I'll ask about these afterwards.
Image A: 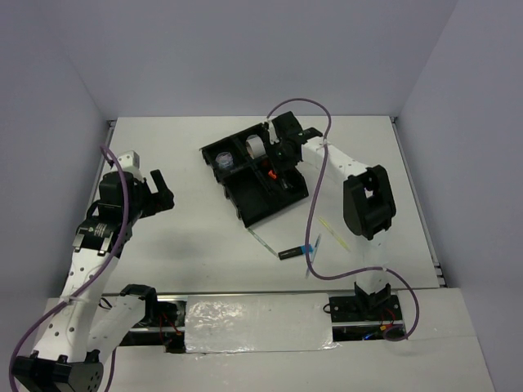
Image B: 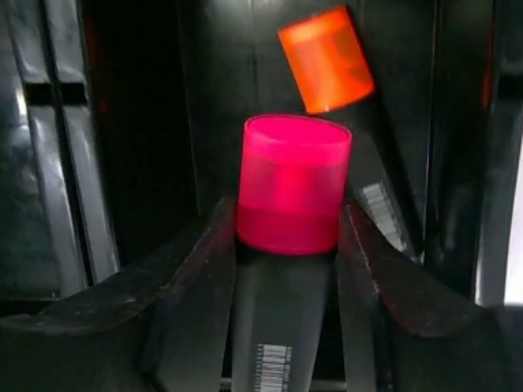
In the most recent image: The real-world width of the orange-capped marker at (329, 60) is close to 27 mm.
